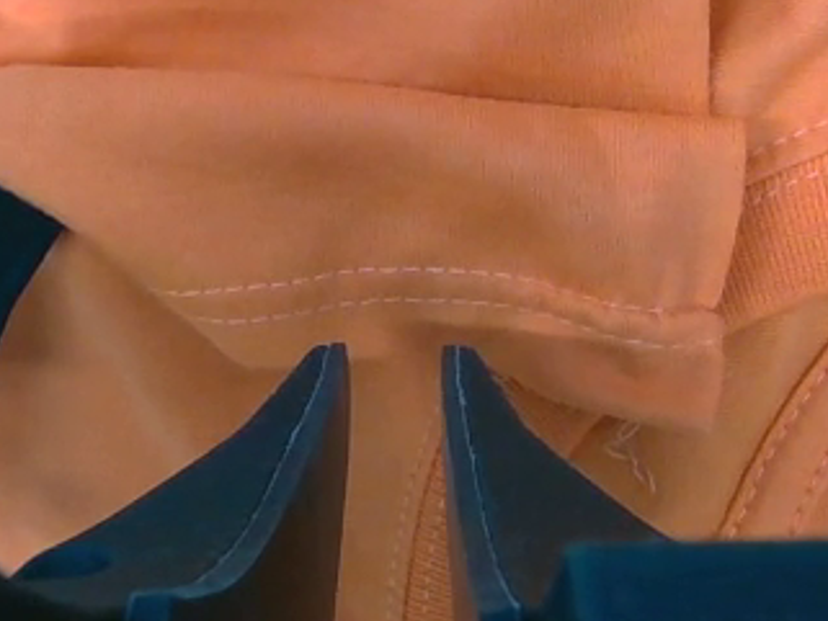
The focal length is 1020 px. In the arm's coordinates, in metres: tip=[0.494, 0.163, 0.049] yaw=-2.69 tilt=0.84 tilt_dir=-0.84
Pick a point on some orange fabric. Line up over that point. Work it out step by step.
Orange fabric: at (640, 19)
Spot straight below the gripper: (418, 355)
Offset right in the picture ≈ 0.035 m
Offset up in the picture ≈ 0.051 m
Picture right, in the arm's axes = (cos(yaw), sin(yaw)) = (cos(-2.69), sin(-2.69)) = (-0.900, -0.436)
Picture up, in the arm's axes = (-sin(yaw), cos(yaw)) = (0.436, -0.900)
Move = offset right · picture right + offset up · picture up = 0.035 · (-0.900, -0.436) + 0.051 · (0.436, -0.900) = (-0.009, -0.061) m
Goal = tip + move = (0.494, 0.163) + (-0.009, -0.061) = (0.485, 0.102) m
Length of the move = √((-0.009)² + (-0.061)²) = 0.062 m
Lined up to begin with (within 0.02 m)? 0.062 ≥ 0.02, so no
